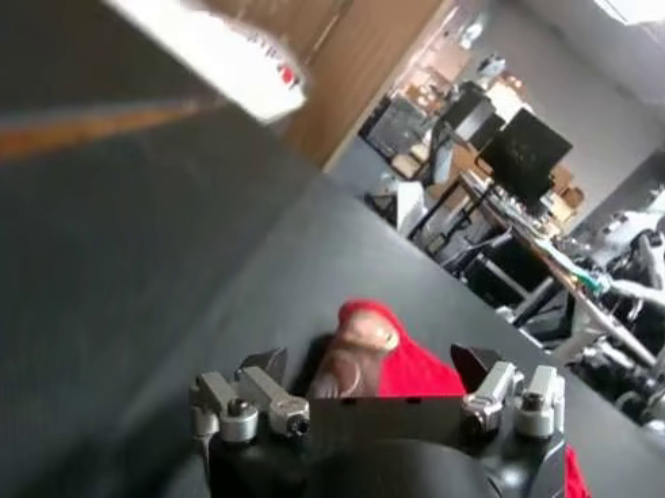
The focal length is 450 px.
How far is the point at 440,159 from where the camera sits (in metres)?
3.76

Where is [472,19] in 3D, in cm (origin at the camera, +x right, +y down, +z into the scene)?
(193.2, -316.9, 603.5)

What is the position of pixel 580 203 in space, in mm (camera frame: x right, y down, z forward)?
(3590, -655, 6240)

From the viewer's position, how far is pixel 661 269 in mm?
2505

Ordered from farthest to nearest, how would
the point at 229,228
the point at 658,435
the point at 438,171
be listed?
the point at 438,171 > the point at 658,435 > the point at 229,228

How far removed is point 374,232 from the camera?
0.56m

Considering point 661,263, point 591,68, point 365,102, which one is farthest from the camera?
point 591,68

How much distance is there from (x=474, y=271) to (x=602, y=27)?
3.98 m

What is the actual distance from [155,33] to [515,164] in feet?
6.36

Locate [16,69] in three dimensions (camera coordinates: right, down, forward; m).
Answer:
(-0.219, -0.125, 0.318)

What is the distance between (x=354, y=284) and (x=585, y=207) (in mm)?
6852

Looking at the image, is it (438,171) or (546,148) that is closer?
(546,148)

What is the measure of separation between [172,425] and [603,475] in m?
0.46

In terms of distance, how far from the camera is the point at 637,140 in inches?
228.81

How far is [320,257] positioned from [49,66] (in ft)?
0.85

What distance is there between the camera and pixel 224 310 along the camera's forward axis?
0.26 meters

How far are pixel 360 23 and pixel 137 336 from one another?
1.17 meters

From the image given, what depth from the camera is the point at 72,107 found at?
328mm

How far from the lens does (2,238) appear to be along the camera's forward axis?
204 mm

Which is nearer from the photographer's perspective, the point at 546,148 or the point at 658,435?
the point at 658,435

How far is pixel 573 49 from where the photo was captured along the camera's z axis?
18.763ft

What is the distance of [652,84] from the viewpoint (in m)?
5.55

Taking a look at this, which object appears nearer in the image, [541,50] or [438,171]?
[438,171]
